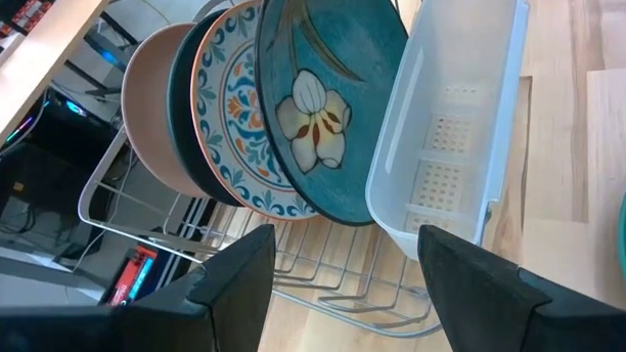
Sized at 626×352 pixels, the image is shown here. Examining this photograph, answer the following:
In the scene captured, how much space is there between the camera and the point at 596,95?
298mm

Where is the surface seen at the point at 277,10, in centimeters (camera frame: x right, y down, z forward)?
(-2.3, -10.7, 21.5)

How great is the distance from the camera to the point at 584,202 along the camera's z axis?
0.26 m

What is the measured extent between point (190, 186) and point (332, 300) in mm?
186

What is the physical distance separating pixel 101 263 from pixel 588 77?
7.292 feet

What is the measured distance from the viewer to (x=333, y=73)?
10.69 inches

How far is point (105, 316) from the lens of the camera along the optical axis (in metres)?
0.04

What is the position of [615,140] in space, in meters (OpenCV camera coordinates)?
(0.257, -0.030, 0.275)

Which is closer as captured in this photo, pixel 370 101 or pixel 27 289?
pixel 370 101

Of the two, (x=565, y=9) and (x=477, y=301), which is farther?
(x=565, y=9)

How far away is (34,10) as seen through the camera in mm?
2063

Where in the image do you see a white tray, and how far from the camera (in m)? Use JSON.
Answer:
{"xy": [453, 126], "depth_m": 0.306}

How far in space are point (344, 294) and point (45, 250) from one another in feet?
7.32

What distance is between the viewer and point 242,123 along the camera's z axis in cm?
28.9

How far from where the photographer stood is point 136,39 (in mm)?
2867

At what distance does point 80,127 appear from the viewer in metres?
2.12

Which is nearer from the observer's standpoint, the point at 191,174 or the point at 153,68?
the point at 191,174

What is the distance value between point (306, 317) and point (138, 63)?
29.6 centimetres
